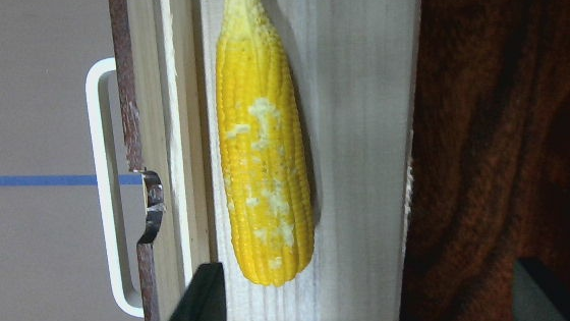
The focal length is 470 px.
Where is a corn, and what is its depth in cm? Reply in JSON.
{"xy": [265, 162], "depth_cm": 25.1}
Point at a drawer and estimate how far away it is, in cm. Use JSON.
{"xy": [355, 59], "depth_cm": 28.8}
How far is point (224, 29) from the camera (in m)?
0.249
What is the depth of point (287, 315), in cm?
32.5
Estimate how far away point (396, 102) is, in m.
0.294
